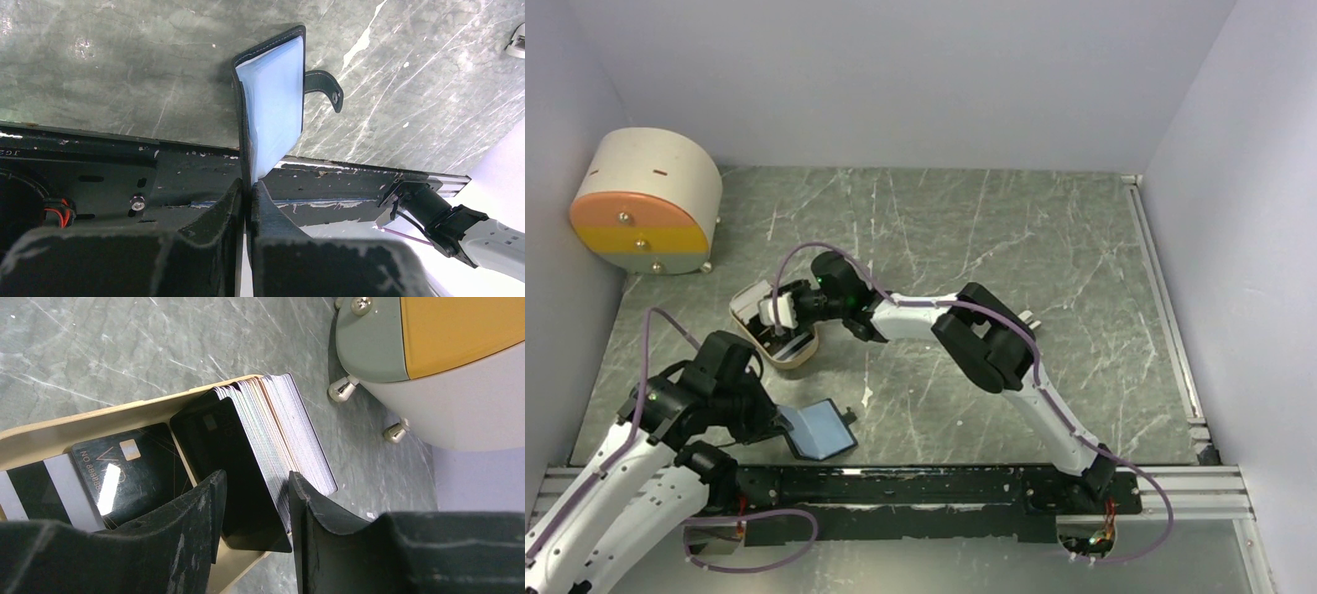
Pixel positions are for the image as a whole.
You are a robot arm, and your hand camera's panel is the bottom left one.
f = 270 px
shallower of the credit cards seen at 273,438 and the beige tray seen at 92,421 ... beige tray
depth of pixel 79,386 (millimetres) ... 147
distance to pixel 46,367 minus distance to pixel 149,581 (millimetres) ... 77
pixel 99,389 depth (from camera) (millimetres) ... 154
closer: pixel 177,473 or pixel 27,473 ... pixel 27,473
